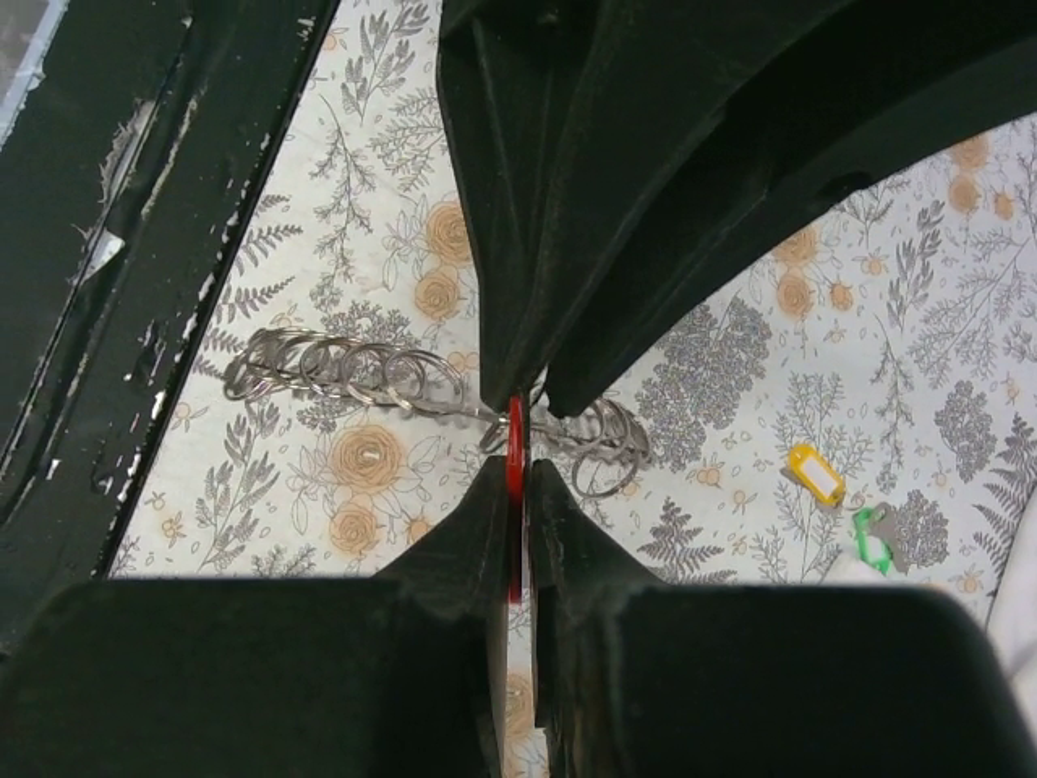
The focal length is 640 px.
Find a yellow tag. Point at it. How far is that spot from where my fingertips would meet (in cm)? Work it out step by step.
Where the fingertips would meet: at (521, 475), depth ≈ 14.9 cm
Yellow tag: at (815, 474), depth ≈ 43.5 cm
Ahead = object depth − fingertip depth = 43.5 − 14.9 = 28.6 cm
Right of the fingertips ≈ 20.1 cm
Down from the fingertips ≈ 3.5 cm
Straight-line distance = √(ahead² + right² + down²) = √(28.6² + 20.1² + 3.5²) = 35.1 cm
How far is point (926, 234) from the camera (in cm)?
47.3
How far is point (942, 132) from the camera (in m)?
0.086
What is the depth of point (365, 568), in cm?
36.6
